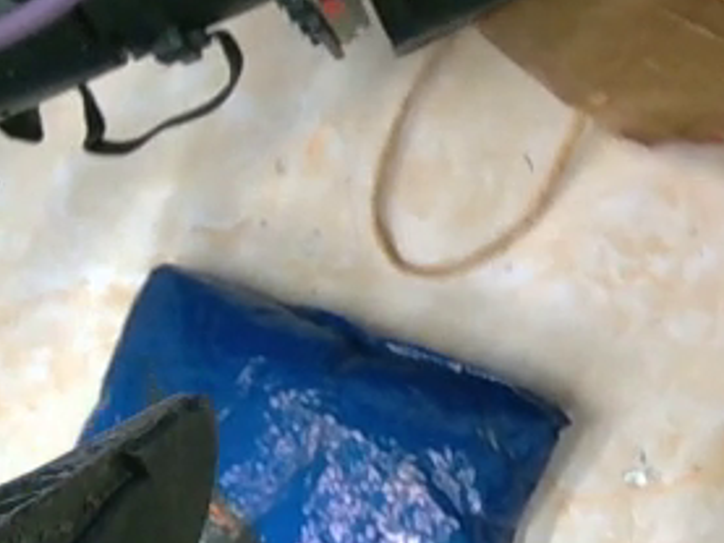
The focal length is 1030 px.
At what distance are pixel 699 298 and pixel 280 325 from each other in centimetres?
14.3

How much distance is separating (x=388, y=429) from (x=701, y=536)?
0.104 meters

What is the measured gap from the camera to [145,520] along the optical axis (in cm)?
12.6

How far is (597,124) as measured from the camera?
0.357 metres

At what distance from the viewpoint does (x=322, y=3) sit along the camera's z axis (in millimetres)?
291

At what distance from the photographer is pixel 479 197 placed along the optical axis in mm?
373

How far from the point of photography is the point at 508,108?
37.7cm

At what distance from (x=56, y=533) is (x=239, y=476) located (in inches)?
9.74

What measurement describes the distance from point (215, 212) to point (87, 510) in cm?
32.4

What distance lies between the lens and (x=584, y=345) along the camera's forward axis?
1.113 ft

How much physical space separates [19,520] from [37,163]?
405 mm

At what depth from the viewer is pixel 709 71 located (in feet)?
1.047

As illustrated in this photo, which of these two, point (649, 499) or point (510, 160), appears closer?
point (649, 499)

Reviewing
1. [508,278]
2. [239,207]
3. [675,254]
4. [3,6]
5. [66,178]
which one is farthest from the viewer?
[66,178]

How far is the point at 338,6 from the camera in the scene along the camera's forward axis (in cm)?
29.2

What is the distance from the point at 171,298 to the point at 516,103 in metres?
0.144

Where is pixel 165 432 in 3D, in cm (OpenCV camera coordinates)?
(-2.4, 2.0, 13.3)

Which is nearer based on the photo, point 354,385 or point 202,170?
point 354,385

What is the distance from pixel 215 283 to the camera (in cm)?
39.0

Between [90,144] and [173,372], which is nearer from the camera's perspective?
[173,372]

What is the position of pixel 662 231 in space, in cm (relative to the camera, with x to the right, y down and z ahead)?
(10.1, -1.4, 33.6)

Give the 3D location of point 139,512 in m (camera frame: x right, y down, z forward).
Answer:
(-0.025, 0.028, 0.124)

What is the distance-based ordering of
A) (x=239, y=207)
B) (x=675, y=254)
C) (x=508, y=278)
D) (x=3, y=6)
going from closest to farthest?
(x=3, y=6)
(x=675, y=254)
(x=508, y=278)
(x=239, y=207)
